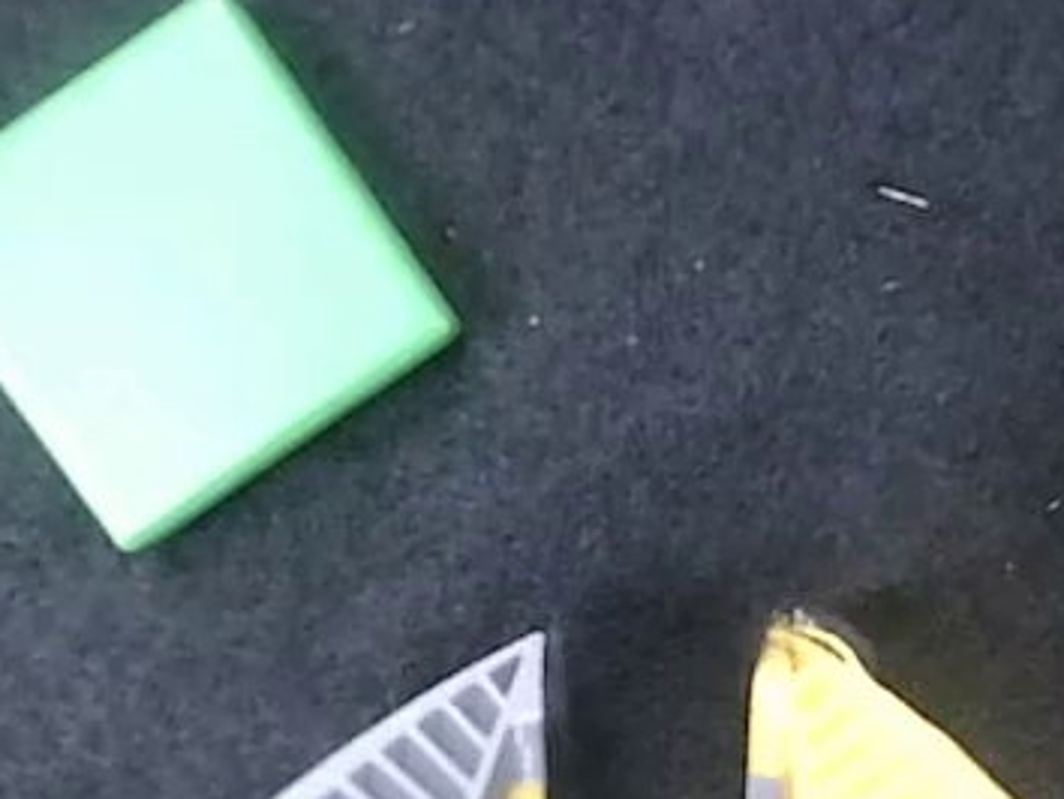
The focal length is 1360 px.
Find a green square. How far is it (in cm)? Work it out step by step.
Pixel: (169, 265)
Edge pixels: (49, 97), (294, 449)
Size in the image = sqrt((294 - 49)^2 + (449 - 97)^2) = 429 px
Physical size: about 3.5 cm
Distance from the camera = focal length * physical size / size in the image = 1360 * 3.5 / 429 = 11.1 cm
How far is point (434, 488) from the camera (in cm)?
12.8
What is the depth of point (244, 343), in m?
0.114
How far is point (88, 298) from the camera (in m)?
0.114
